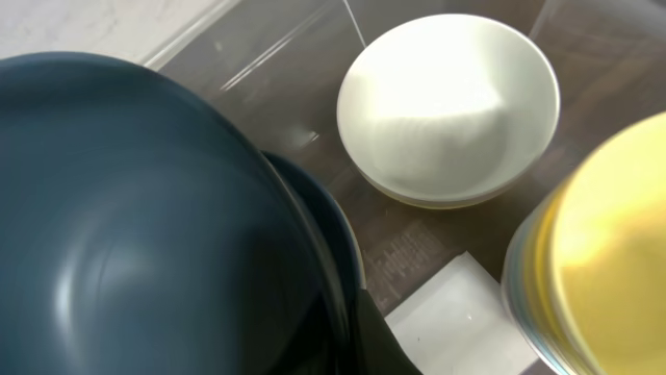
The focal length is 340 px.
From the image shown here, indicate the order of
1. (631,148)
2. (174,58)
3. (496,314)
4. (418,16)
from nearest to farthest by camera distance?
(631,148) → (496,314) → (418,16) → (174,58)

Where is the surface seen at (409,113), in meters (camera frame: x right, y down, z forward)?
(0.052, -0.052, 0.236)

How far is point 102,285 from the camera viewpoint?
0.479 feet

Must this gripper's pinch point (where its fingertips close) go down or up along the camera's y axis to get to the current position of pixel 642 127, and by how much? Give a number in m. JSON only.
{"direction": "up", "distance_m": 0.049}

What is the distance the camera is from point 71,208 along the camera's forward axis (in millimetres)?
145

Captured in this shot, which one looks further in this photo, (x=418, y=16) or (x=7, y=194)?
(x=418, y=16)

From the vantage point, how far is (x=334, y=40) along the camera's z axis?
0.323m

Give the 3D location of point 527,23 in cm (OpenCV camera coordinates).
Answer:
(15.9, -13.6, 27.7)

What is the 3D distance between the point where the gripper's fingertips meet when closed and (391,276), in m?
0.146

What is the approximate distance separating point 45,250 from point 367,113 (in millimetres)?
183

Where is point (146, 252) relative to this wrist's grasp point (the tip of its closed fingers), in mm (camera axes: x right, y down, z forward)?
(-84, -5, 55)

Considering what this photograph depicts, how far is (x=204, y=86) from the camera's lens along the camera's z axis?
0.346 m

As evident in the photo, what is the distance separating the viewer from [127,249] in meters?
0.150

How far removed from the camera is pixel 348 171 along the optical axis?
0.267 meters

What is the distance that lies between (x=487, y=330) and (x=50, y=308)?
22.7 cm

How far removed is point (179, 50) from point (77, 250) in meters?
0.294

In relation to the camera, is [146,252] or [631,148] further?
[146,252]

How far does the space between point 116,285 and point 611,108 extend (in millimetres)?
321

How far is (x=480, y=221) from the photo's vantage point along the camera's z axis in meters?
0.230

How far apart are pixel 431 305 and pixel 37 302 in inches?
8.08

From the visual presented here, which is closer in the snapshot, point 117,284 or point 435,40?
point 117,284

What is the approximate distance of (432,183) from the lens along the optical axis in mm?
227

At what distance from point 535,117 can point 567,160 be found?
0.068 meters

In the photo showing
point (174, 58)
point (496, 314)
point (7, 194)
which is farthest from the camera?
point (174, 58)

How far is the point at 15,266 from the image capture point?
0.134 m

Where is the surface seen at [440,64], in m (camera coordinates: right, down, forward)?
(0.068, -0.080, 0.217)

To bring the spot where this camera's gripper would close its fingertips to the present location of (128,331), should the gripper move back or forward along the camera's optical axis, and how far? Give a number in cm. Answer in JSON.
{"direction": "forward", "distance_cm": 4.7}
